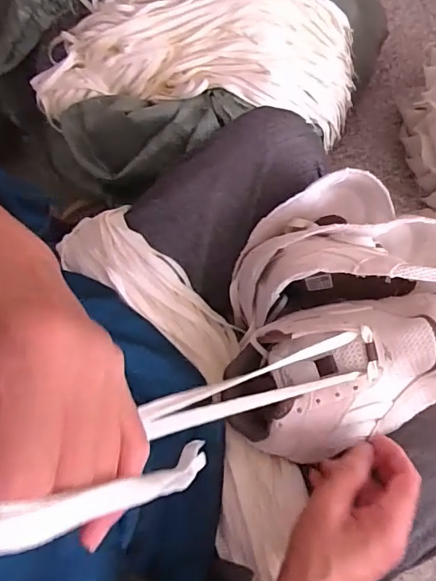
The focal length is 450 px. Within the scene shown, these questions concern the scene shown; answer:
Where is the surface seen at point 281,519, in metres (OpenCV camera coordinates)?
(0.057, 0.183, 0.378)

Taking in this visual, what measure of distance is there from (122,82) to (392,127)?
567mm

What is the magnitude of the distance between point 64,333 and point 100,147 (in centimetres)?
54.4

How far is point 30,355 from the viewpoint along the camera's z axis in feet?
0.503

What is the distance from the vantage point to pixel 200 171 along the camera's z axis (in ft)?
1.475

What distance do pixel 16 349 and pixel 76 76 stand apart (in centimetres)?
63.2

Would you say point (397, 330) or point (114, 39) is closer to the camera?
point (397, 330)

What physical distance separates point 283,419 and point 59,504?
0.816 feet

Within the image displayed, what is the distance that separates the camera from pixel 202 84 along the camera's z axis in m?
0.630

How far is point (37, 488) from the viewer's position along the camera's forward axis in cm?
14.4

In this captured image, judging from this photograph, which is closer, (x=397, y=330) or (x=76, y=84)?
(x=397, y=330)

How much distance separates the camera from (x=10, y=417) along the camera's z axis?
145 millimetres

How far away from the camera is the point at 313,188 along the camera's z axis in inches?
15.84

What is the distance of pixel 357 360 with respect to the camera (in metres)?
0.359

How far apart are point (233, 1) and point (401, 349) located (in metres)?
0.564

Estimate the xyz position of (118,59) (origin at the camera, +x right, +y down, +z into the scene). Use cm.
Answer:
(-13.4, -33.6, 65.6)

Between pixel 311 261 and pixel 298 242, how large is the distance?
0.029 metres

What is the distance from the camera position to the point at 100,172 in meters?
0.639

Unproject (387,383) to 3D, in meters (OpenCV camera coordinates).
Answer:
(0.143, 0.074, 0.357)

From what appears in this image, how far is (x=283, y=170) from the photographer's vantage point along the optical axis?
445 millimetres
